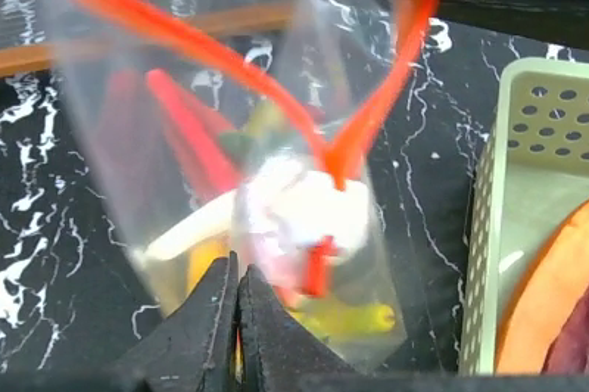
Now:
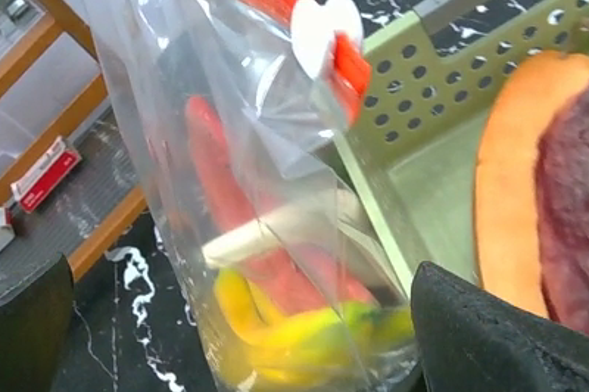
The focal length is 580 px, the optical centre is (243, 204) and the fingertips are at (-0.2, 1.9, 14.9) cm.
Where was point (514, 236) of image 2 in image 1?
[557, 298]
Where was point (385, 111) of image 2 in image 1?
[529, 124]
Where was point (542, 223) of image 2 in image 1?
[582, 302]
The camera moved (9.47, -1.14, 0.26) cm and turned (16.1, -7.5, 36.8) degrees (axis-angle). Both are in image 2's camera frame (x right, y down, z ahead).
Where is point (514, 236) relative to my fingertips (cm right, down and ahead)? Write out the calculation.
In image 1: (557, 298)
Lens distortion: small
With the camera's turn undone = (557, 298) rotated by (-16.1, 7.5, -36.8) degrees = (720, 212)
Disparity in x = 720 − 514 = 206 px
Pixels from centre = 720 − 243 = 477 px
Depth = (focal length × move right − pixels from centre × move ahead) / disparity = (580 × 9.47 − 477 × 0.26) / 206 = (5492.6 − 124.02) / 206 = 5368.58 / 206 = 26.1 cm
Right of the camera = (x − centre x) × depth / focal length = (514 − 243) × 26.1 / 580 = 12.2 cm
Down from the camera = (y − centre y) × depth / focal length = (236 − 204) × 26.1 / 580 = 1.4 cm
From the fingertips = (right, down, depth) − fingertips = (12.2, 1.4, 26.1) − (-0.2, 1.9, 14.9) = (12.4, -0.5, 11.2) cm
Between the fingers? no
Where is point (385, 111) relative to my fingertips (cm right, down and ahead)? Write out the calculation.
In image 1: (529, 124)
Lens distortion: small
With the camera's turn undone = (529, 124) rotated by (-16.1, 7.5, -36.8) degrees = (551, 93)
Disparity in x = 551 − 385 = 166 px
Pixels from centre = 551 − 243 = 308 px
Depth = (focal length × move right − pixels from centre × move ahead) / disparity = (580 × 9.47 − 308 × 0.26) / 166 = (5492.6 − 80.08) / 166 = 5412.52 / 166 = 32.6 cm
Right of the camera = (x − centre x) × depth / focal length = (385 − 243) × 32.6 / 580 = 8.0 cm
Down from the camera = (y − centre y) × depth / focal length = (111 − 204) × 32.6 / 580 = -5.2 cm
From the fingertips = (right, down, depth) − fingertips = (8.0, -5.2, 32.6) − (-0.2, 1.9, 14.9) = (8.2, -7.1, 17.7) cm
Between the fingers? no
